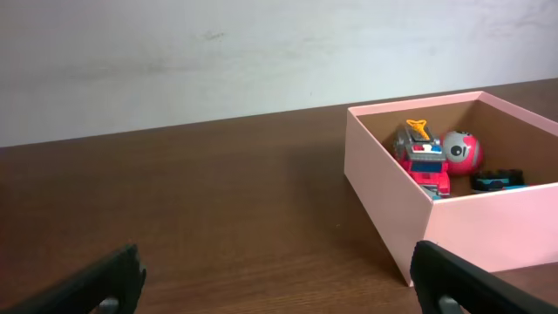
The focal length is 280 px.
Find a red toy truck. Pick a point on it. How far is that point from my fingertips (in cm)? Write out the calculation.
Where the fingertips would meet: at (276, 257), depth ≈ 9.5 cm
Red toy truck: at (419, 155), depth ≈ 31.7 cm
Forward = object depth − fingertip depth = 31.7 − 9.5 = 22.2 cm
Right of the fingertips ≈ 15.9 cm
Down from the fingertips ≈ -3.6 cm
Total distance = √(forward² + right² + down²) = √(22.2² + 15.9² + (-3.6)²) = 27.5 cm
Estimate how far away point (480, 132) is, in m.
0.38
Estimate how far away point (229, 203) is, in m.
0.38
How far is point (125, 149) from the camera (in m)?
0.54
